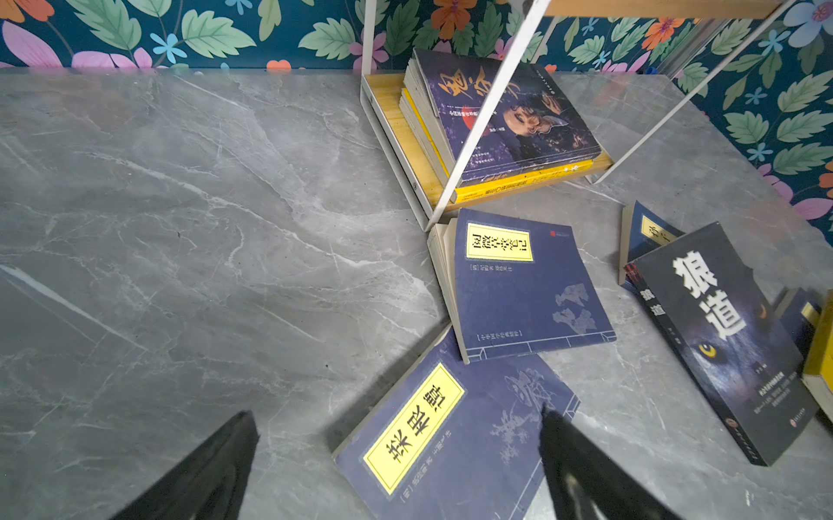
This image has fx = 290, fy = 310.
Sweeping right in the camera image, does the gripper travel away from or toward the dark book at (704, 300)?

Toward.

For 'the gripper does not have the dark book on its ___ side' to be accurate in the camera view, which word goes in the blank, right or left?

Left.

